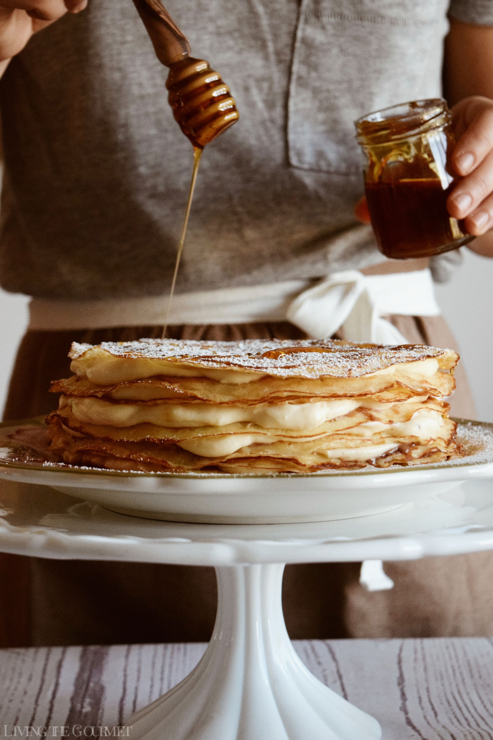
How wide do my fingers need to spread to hold the glass jar of honey at (411, 178)? Use a full sentence. -> Measured across, the glass jar of honey at (411, 178) comes to 5.2 centimeters.
How long is the honey drizzle at (183, 235), measured along its longest visible side? Use a full sentence. -> The span of the honey drizzle at (183, 235) along its longest direction is 11.1 centimeters.
I'd like the real length of the glass jar of honey at (411, 178), please. Use a full sentence. -> Tip to tip, the glass jar of honey at (411, 178) measures about 9.2 centimeters.
What's the span of the crepe cake at (254, 407) along its longest direction? Use a full sentence. -> The true length of the crepe cake at (254, 407), not its pixel size, is 18.5 centimeters.
So which is larger, the jar rim at (402, 121) or else the sugar dusted crepe top at (250, 360)? Use a full sentence. -> In actual size, the bigger of the sugar dusted crepe top at (250, 360) and the jar rim at (402, 121) is the sugar dusted crepe top.
Looking at this photo, what's the depth of the jar rim at (402, 121)? Use a full sentence. -> The distance between the lens and the jar rim at (402, 121) is 67.2 centimeters.
